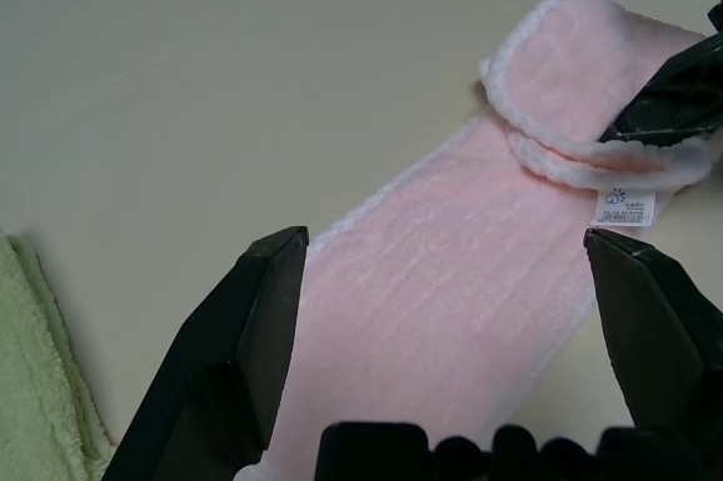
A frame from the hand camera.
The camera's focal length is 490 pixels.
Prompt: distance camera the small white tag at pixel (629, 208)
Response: about 0.23 meters

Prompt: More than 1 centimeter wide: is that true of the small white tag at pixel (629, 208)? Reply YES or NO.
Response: YES

